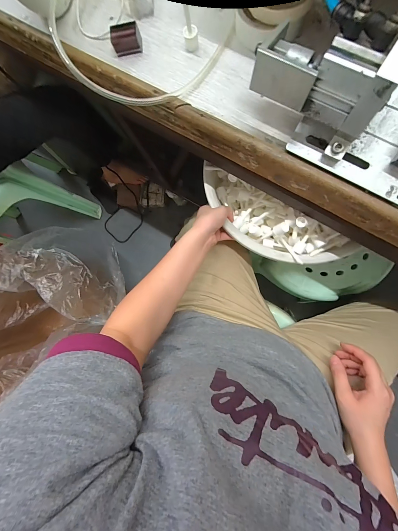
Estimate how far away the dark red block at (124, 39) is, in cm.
33.2
